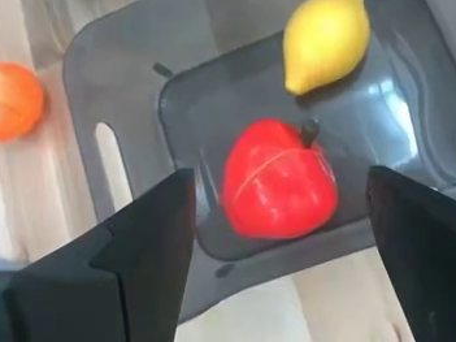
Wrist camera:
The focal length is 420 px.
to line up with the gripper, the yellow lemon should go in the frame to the left.
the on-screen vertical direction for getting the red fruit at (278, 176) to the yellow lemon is up
